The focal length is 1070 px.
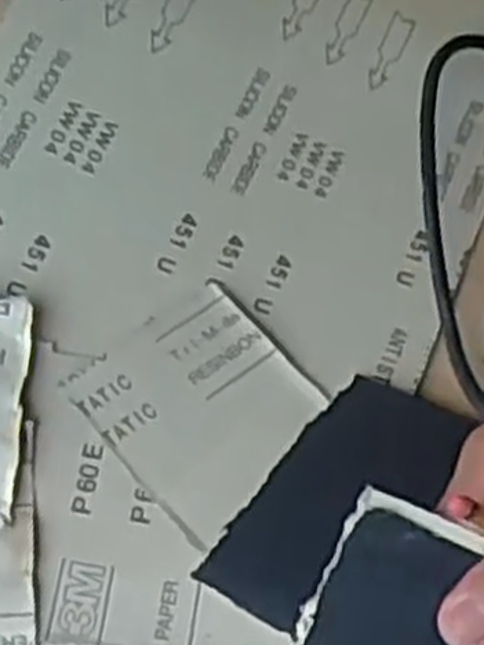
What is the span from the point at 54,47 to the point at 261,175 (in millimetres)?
144

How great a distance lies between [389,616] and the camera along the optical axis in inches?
14.60

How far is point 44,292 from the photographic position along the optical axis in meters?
0.597

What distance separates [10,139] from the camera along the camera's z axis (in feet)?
2.075

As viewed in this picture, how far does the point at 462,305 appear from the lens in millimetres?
640

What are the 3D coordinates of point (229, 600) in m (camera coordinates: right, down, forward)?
(-0.005, 0.134, 0.508)

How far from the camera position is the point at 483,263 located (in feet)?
2.167

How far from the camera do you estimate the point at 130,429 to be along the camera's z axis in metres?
0.554

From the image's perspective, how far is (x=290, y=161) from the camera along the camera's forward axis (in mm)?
672

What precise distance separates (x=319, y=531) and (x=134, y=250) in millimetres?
200

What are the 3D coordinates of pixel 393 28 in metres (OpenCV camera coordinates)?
(0.092, -0.180, 0.715)

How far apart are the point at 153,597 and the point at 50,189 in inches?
9.94

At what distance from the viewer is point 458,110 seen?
0.714m

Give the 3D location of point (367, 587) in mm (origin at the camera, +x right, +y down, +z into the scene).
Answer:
(44, 93, 374)

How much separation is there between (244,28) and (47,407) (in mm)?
277

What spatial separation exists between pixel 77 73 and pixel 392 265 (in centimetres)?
21.7

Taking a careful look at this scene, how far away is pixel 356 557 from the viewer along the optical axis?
37.8 centimetres
